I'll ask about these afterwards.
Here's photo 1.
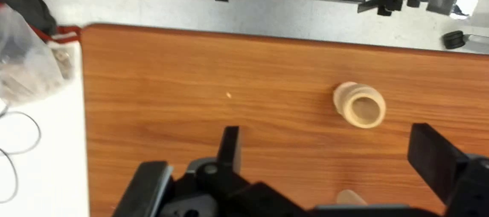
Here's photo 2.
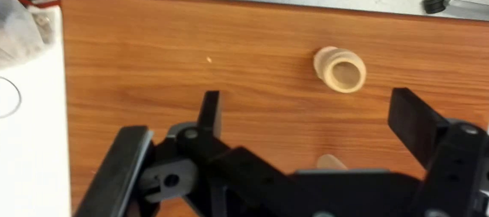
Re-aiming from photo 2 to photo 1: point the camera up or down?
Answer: Up
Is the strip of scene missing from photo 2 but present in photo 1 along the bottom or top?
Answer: Top
